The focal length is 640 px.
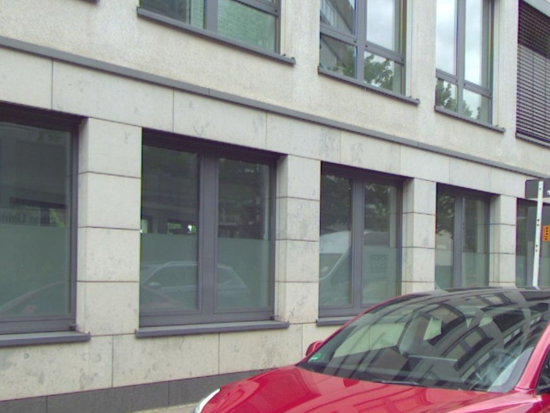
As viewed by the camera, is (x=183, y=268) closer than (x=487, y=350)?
No

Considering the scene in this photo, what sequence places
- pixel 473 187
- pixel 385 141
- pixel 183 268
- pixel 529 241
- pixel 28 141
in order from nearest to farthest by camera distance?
pixel 183 268 → pixel 28 141 → pixel 385 141 → pixel 473 187 → pixel 529 241

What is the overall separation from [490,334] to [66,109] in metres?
4.29

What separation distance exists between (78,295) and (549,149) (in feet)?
33.6

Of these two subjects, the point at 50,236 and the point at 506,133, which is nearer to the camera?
the point at 50,236

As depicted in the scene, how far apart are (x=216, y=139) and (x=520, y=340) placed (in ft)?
14.6

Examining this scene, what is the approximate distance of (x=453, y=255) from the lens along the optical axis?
10.9 m

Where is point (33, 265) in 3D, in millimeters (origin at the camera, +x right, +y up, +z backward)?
(-2230, -520, -5784)

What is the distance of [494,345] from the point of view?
572cm

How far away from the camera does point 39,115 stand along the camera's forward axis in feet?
19.4

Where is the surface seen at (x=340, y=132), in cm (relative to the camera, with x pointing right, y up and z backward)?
(84, 91, -861)

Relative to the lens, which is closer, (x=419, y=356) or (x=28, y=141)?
(x=419, y=356)

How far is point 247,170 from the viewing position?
1072 cm

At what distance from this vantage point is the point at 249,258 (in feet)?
25.3

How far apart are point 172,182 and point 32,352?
5.90 m

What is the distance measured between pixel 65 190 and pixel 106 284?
952 mm

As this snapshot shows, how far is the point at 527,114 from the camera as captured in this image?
12644 mm

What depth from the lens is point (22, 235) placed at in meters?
5.72

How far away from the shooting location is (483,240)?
1194 centimetres

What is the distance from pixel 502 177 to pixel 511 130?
0.88 metres

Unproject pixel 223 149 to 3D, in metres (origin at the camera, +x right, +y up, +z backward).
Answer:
(-0.60, 0.62, -7.46)

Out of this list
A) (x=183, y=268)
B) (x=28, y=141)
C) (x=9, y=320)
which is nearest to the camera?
(x=9, y=320)

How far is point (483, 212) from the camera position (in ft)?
39.4
